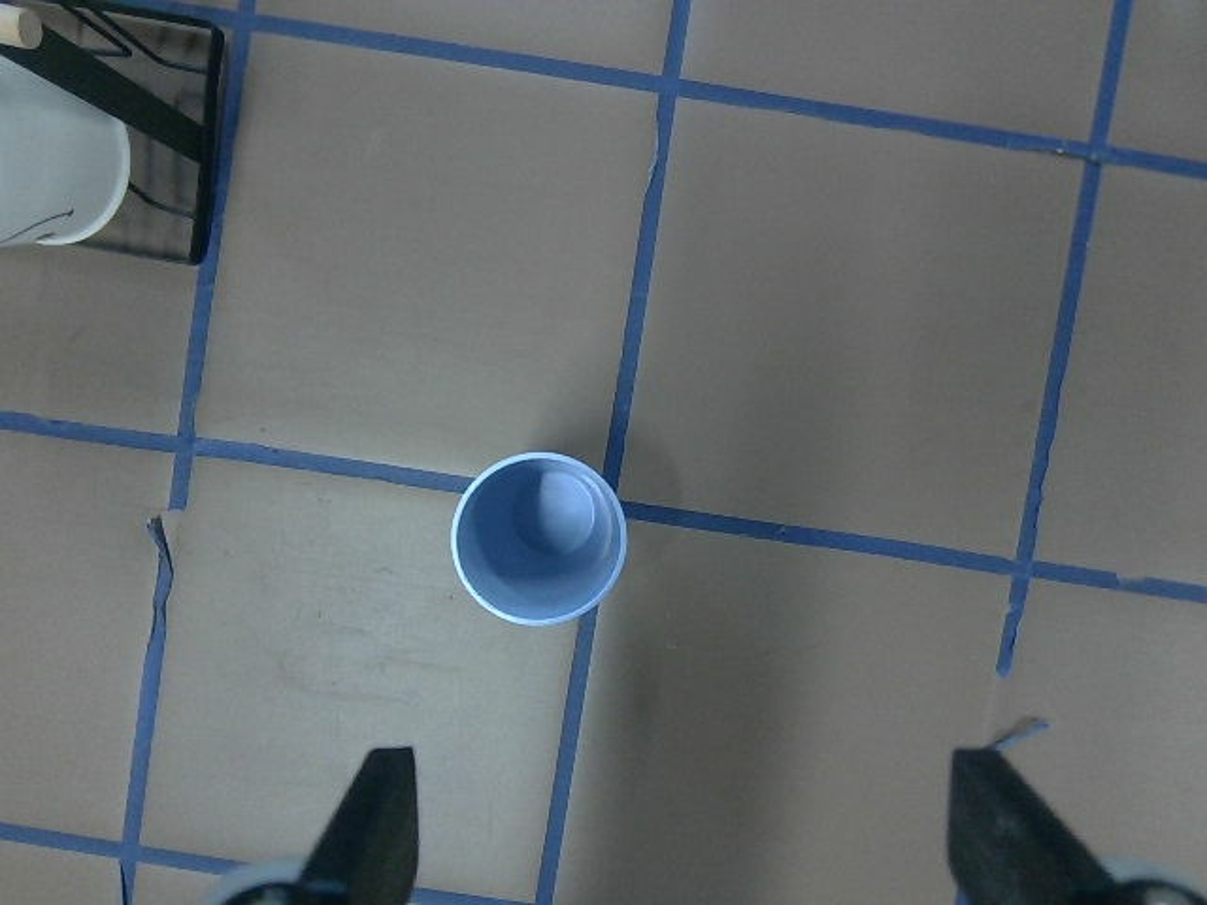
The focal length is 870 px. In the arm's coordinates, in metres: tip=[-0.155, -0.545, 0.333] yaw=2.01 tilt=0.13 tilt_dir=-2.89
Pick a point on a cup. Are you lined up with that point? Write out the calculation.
Cup: at (538, 523)
Spot straight below the gripper: (621, 566)
Gap right in the picture ≈ -0.047 m
Gap up in the picture ≈ 0.025 m
Picture right, in the arm's axes = (cos(yaw), sin(yaw)) = (cos(2.01), sin(2.01)) = (-0.425, 0.905)
Picture up, in the arm's axes = (-sin(yaw), cos(yaw)) = (-0.905, -0.425)
Move = gap right × picture right + gap up × picture up = -0.047 × (-0.425, 0.905) + 0.025 × (-0.905, -0.425) = (-0.003, -0.053) m
New position = tip + move = (-0.155, -0.545) + (-0.003, -0.053) = (-0.158, -0.598) m
Length of the move = √((-0.003)² + (-0.053)²) = 0.053 m
Lined up (within 0.02 m)? 0.053 ≥ 0.02, so no
